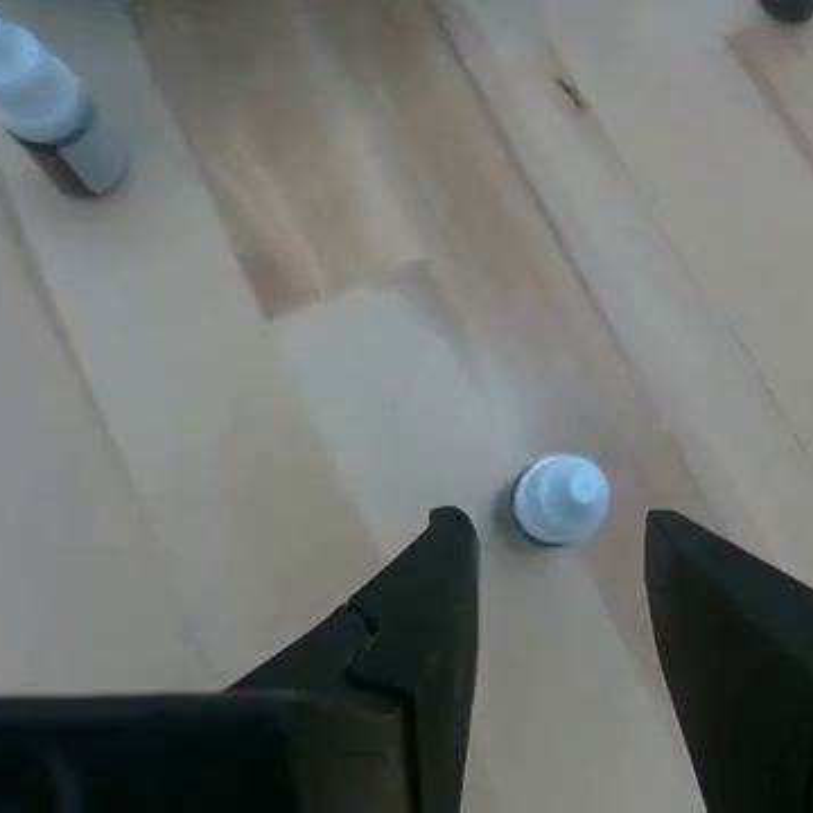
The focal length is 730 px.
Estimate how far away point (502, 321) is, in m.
0.189
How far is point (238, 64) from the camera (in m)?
0.196
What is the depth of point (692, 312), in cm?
19.6
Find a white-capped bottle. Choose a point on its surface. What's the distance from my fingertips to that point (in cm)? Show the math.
Where the fingertips would meet: pixel (563, 536), depth ≈ 10.9 cm
White-capped bottle: pixel (46, 109), depth ≈ 15.2 cm
Ahead = object depth - fingertip depth = 15.2 - 10.9 = 4.3 cm
Right of the fingertips ≈ -10.4 cm
Down from the fingertips ≈ -8.2 cm
Straight-line distance = √(ahead² + right² + down²) = √(4.3² + (-10.4)² + (-8.2)²) = 13.9 cm
